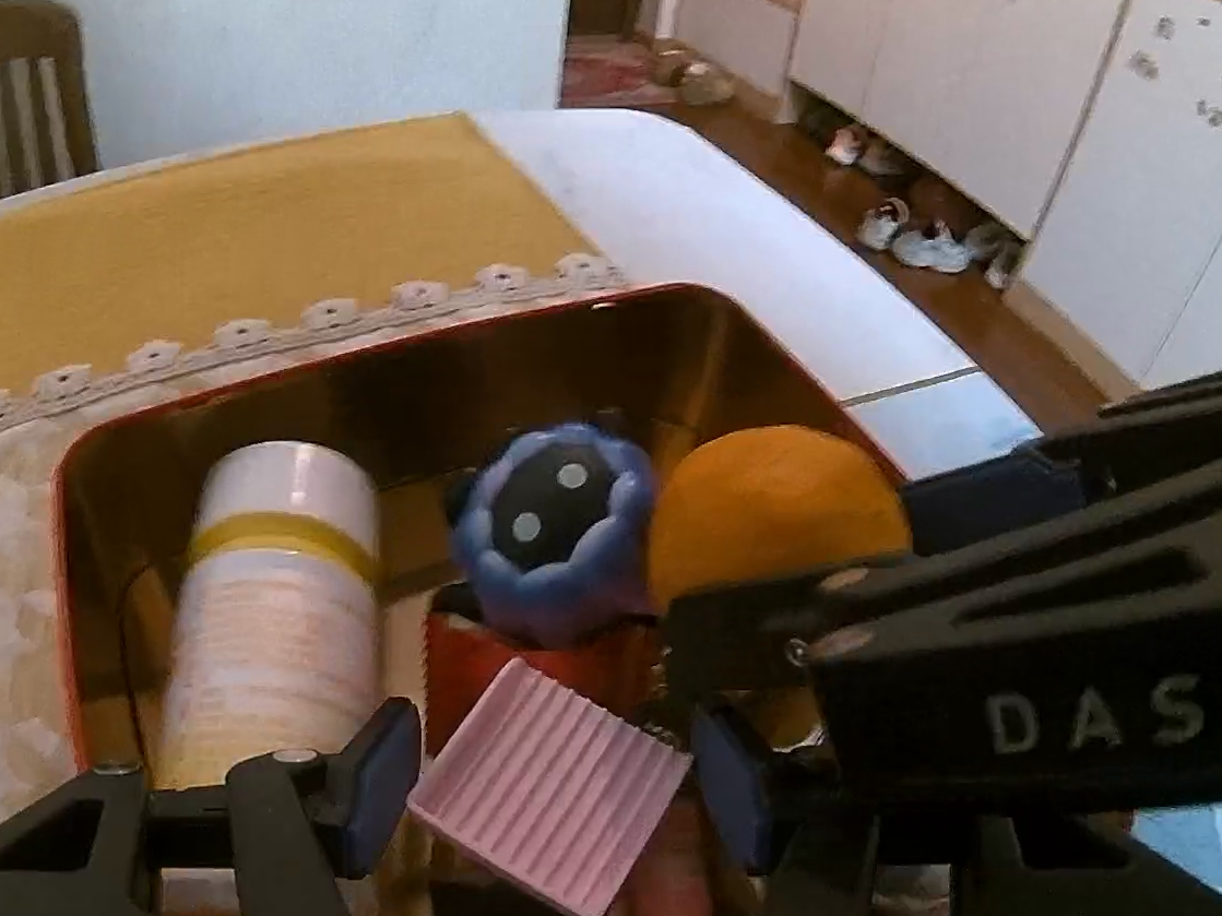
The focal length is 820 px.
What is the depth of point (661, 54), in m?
2.442
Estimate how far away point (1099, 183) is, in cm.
140.4
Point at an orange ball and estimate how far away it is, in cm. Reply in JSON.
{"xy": [772, 500], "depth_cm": 14.0}
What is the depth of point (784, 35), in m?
2.129
